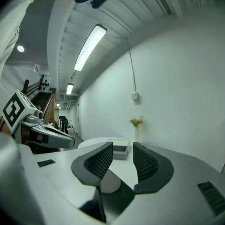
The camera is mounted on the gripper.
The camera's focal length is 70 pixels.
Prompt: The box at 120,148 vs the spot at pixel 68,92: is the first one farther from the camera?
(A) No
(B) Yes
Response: (A)

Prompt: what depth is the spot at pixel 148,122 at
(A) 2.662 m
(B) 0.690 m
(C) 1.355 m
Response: (B)

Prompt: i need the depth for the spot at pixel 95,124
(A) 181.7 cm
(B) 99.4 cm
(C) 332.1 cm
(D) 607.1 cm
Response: (A)

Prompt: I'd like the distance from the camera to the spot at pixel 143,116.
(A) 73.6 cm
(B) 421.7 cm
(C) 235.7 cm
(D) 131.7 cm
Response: (A)

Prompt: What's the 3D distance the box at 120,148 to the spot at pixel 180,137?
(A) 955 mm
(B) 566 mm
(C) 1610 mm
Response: (B)

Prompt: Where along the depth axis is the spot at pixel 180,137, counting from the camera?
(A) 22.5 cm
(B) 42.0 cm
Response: (B)

